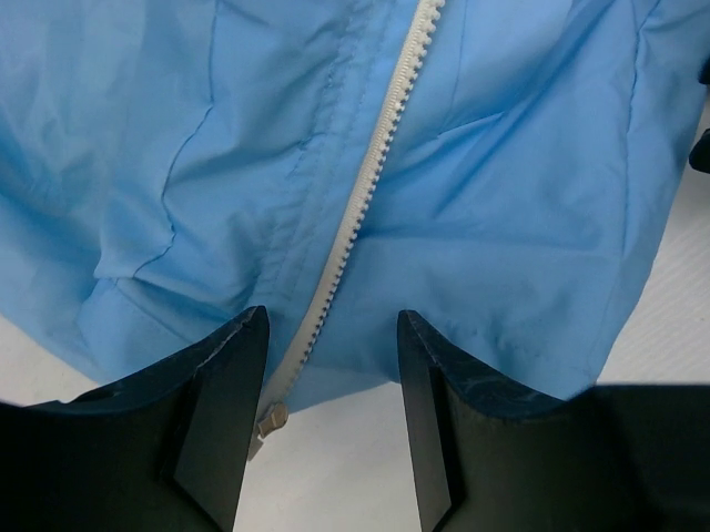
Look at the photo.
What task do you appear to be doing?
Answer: Probably working the zipper on blue fabric
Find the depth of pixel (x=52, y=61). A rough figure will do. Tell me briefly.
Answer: The depth of pixel (x=52, y=61) is 154 millimeters.
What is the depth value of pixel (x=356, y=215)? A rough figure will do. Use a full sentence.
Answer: Seen from the camera, pixel (x=356, y=215) lies at a depth of 142 millimeters.
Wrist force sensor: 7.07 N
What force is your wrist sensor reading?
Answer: My wrist force sensor reads 7.07 N.
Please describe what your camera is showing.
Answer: My black gripper fingers are above a crumpled piece of blue fabric with a pale zipper running through it, lying on a whitish surface.
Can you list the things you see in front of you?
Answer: Blue fabric, pale zipper, zipper slider, white surface, black gripper fingers
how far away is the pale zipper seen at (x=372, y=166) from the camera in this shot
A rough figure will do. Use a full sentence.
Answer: From where the picture was taken, the pale zipper seen at (x=372, y=166) is about 139 millimeters away.
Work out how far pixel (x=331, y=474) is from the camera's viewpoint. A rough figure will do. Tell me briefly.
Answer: In camera coordinates, pixel (x=331, y=474) has a depth of 220 millimeters.
